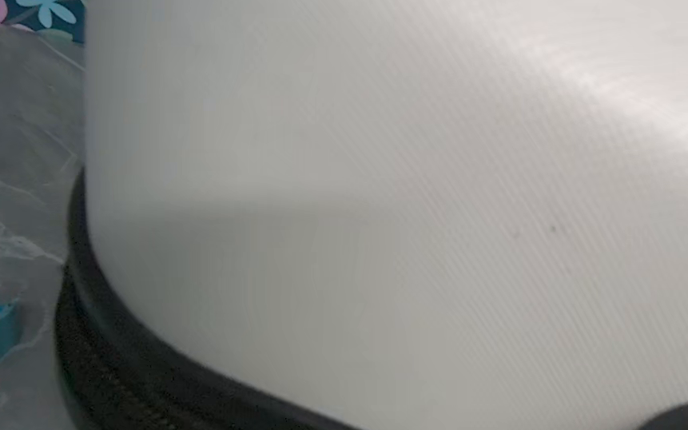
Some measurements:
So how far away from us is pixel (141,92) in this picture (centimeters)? The camera is 8.8 centimetres from pixel (141,92).
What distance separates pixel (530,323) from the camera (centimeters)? Roughly 7.5 centimetres from the viewpoint.
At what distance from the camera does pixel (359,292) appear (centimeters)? It's 8.3 centimetres away.
